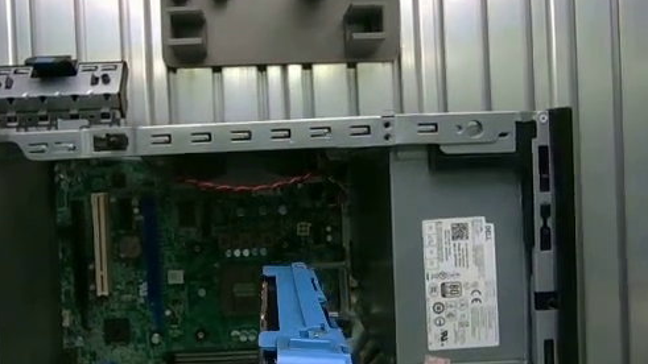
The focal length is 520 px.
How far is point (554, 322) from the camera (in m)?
0.297
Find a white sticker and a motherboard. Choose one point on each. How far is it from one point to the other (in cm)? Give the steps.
White sticker: at (461, 276), depth ~ 30.6 cm
Motherboard: at (165, 252), depth ~ 44.6 cm
Difference in the image plane ~ 20.2 cm
Depth difference = 44.6 - 30.6 = 14.0 cm
Distance = sqrt(difference in the image plane**2 + depth difference**2) = sqrt(20.2**2 + 14.0**2) = 24.6 cm
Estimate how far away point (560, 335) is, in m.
0.296
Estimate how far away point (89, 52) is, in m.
0.461
